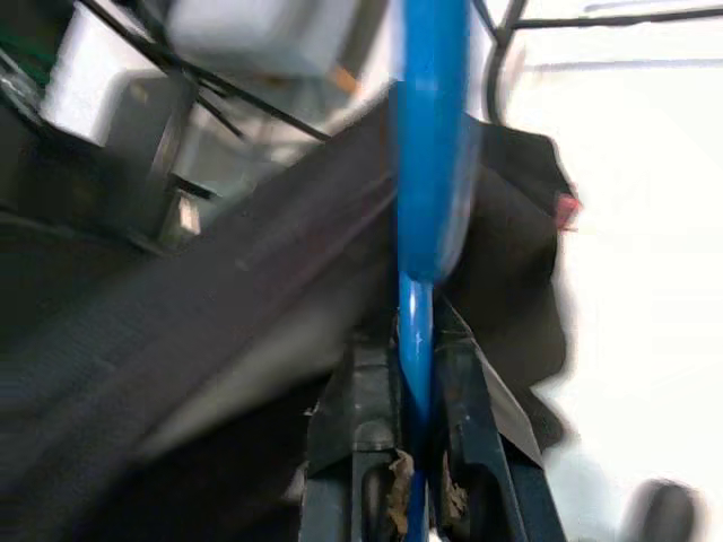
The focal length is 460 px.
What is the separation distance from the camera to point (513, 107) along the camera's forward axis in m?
0.833

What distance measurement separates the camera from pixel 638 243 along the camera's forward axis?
0.659m

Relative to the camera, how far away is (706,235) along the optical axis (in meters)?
0.614

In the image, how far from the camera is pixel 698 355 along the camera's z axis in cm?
58.8

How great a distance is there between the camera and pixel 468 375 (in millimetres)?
71

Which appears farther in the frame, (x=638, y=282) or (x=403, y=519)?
(x=638, y=282)

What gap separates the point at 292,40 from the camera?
2.799 ft

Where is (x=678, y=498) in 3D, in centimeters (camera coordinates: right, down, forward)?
(38.2, 28.3, 55.1)

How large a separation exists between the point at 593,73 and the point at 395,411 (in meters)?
0.862

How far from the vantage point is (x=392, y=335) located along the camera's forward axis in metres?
0.079

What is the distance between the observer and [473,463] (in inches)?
2.39

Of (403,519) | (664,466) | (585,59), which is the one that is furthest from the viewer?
(585,59)

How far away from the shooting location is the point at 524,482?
0.061 metres

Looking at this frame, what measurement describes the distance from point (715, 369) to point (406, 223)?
26.79 inches

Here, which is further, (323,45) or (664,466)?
(323,45)

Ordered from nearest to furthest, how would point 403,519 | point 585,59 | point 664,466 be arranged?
1. point 403,519
2. point 664,466
3. point 585,59

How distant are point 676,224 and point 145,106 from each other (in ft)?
2.978

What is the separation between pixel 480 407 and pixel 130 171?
36.38 inches

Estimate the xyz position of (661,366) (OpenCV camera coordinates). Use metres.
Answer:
(0.401, 0.136, 0.609)

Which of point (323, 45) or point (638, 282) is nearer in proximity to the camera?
point (638, 282)

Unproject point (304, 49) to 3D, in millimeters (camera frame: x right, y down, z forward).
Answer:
(-114, -421, 885)

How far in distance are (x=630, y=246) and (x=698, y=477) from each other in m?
0.307

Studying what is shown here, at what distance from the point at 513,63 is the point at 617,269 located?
1.435ft
